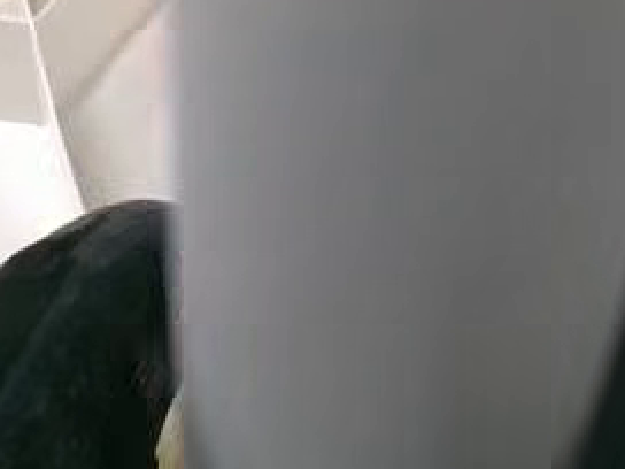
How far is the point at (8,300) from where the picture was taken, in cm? 7 centimeters.
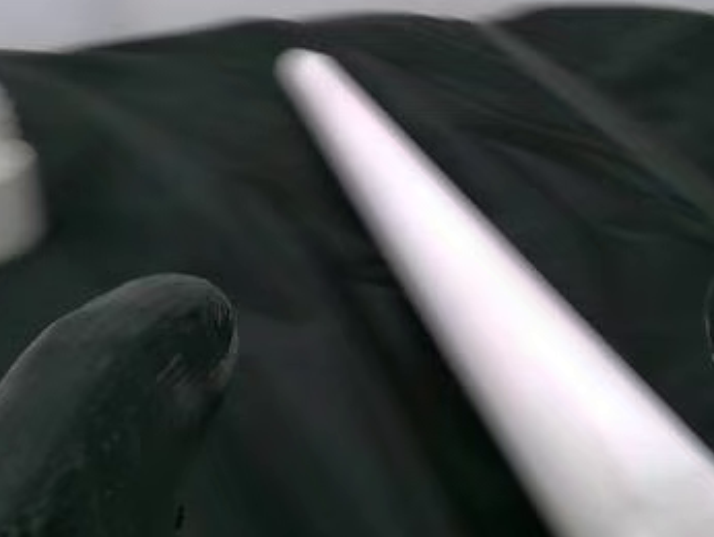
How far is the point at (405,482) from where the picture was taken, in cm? 22 centimeters.
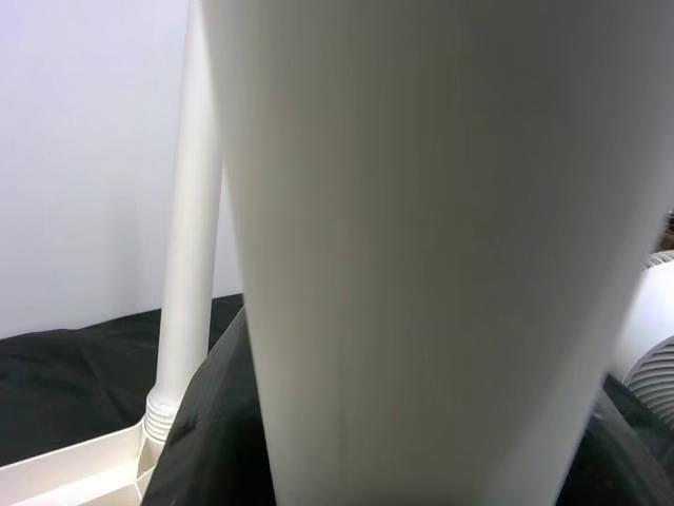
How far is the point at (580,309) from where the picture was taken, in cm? 6 centimeters.
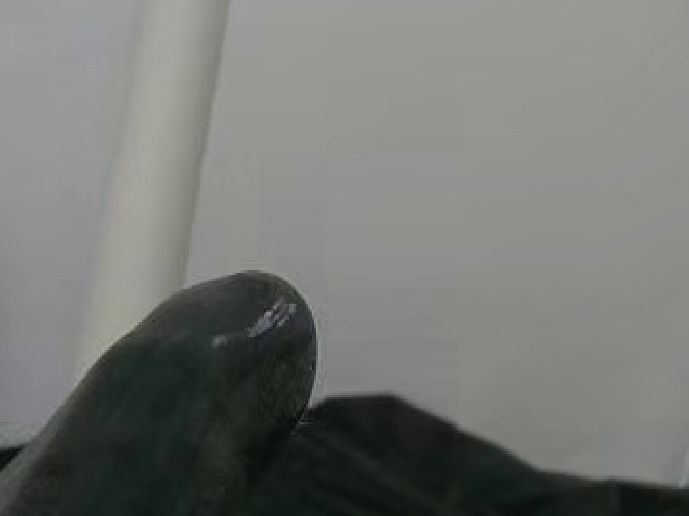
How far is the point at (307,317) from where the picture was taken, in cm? 10 centimeters.
